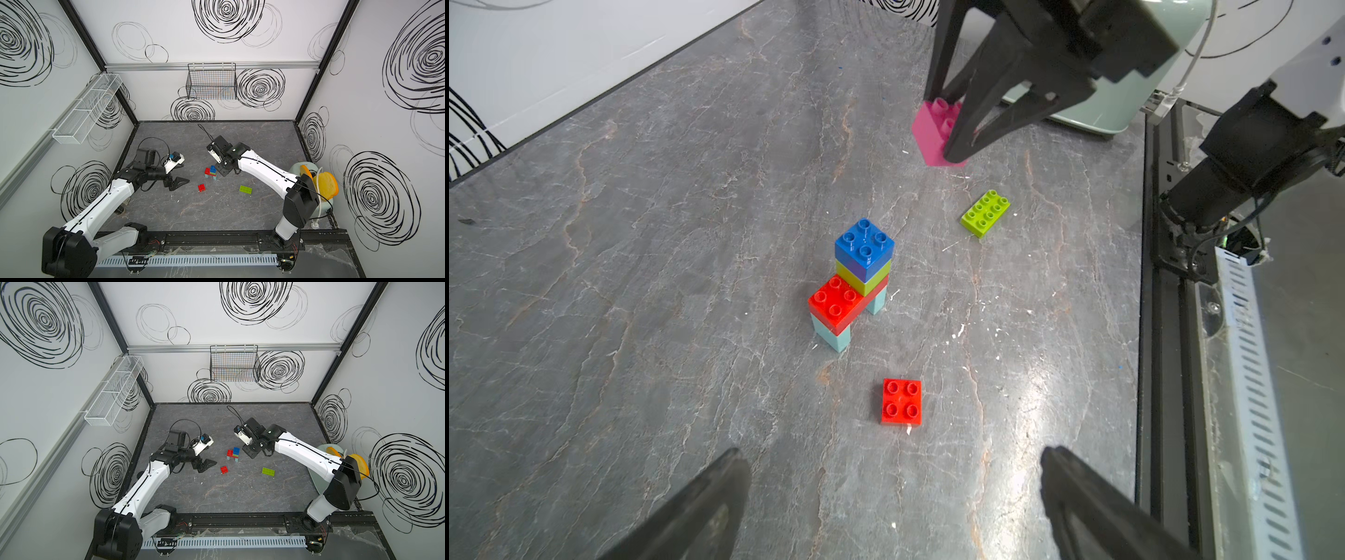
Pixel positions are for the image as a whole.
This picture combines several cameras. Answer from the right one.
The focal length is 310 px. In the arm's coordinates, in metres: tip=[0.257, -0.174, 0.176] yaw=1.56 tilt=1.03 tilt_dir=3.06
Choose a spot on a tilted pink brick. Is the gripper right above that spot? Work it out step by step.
Tilted pink brick: at (929, 136)
Going straight down, the gripper lands at: (870, 477)
Gap right in the picture ≈ 0.023 m
Gap up in the picture ≈ 0.167 m
Picture right, in the arm's axes = (cos(yaw), sin(yaw)) = (cos(1.56), sin(1.56)) = (0.011, 1.000)
Picture up, in the arm's axes = (-sin(yaw), cos(yaw)) = (-1.000, 0.011)
Move = gap right × picture right + gap up × picture up = 0.023 × (0.011, 1.000) + 0.167 × (-1.000, 0.011) = (-0.167, 0.025) m
Goal = tip + move = (0.257, -0.174) + (-0.167, 0.025) = (0.090, -0.149) m
Length of the move = √((-0.167)² + 0.025²) = 0.169 m
Lined up (within 0.02 m)? 0.169 ≥ 0.02, so no
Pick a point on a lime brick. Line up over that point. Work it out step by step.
Lime brick: at (985, 214)
Going straight down, the gripper lands at: (870, 477)
Gap right in the picture ≈ 0.124 m
Gap up in the picture ≈ 0.249 m
Picture right, in the arm's axes = (cos(yaw), sin(yaw)) = (cos(1.56), sin(1.56)) = (0.011, 1.000)
Picture up, in the arm's axes = (-sin(yaw), cos(yaw)) = (-1.000, 0.011)
Move = gap right × picture right + gap up × picture up = 0.124 × (0.011, 1.000) + 0.249 × (-1.000, 0.011) = (-0.248, 0.127) m
Goal = tip + move = (0.257, -0.174) + (-0.248, 0.127) = (0.009, -0.047) m
Length of the move = √((-0.248)² + 0.127²) = 0.279 m
Lined up before moving (within 0.02 m)? 0.279 ≥ 0.02, so no
